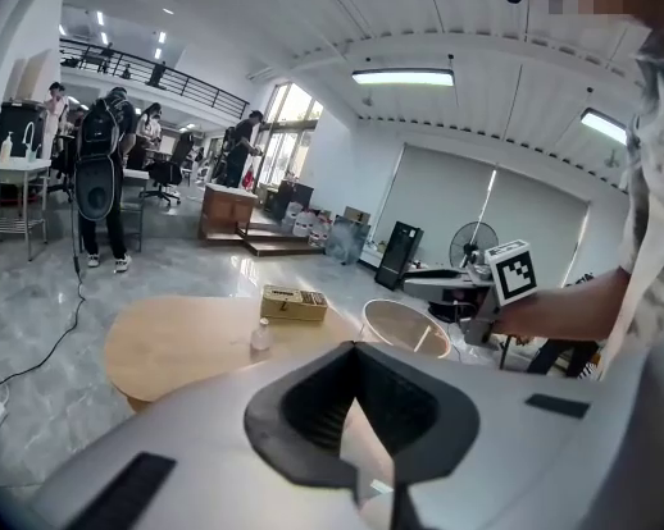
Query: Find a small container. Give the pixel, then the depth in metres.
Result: (259, 338), 0.69 m
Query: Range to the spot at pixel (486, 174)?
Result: Around 2.50 m.
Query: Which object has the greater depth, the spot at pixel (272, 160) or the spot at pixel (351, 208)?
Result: The spot at pixel (272, 160).
